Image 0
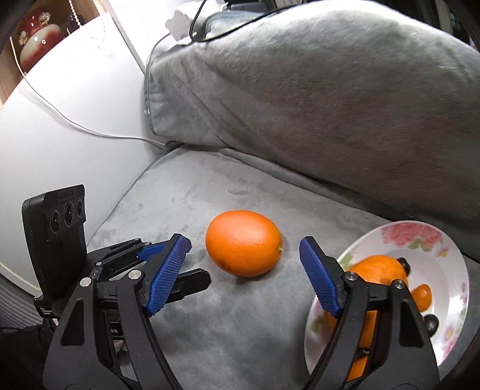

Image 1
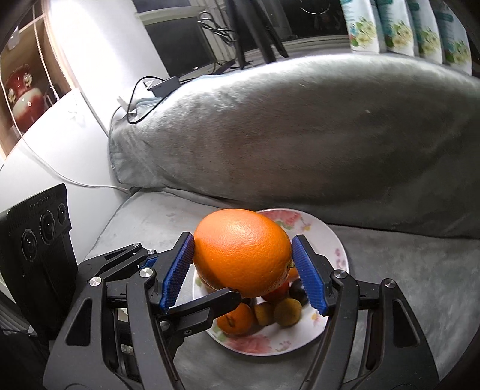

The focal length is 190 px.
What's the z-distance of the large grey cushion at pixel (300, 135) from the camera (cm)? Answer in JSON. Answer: {"result_cm": 15.3}
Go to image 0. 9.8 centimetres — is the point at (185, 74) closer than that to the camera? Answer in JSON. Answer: {"result": false}
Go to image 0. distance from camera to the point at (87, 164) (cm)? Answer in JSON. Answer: {"result_cm": 28.2}
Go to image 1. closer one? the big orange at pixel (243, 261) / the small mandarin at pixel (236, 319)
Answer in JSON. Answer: {"result": "big orange"}
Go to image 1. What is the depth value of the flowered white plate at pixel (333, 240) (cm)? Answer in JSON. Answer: {"result_cm": 17.6}
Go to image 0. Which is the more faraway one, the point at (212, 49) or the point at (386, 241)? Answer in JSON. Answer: {"result": "point at (212, 49)"}
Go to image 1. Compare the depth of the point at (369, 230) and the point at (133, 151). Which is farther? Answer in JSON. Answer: {"result": "point at (133, 151)"}
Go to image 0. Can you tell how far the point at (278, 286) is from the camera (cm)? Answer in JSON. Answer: {"result_cm": 16.2}
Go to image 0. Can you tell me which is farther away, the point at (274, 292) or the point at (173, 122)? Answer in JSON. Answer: {"result": "point at (173, 122)"}
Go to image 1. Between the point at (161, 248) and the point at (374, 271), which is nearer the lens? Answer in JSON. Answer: {"result": "point at (374, 271)"}
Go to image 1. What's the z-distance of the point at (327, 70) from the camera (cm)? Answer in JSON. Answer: {"result_cm": 10.9}
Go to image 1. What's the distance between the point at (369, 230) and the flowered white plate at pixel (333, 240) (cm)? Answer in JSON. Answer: {"result_cm": 6.5}
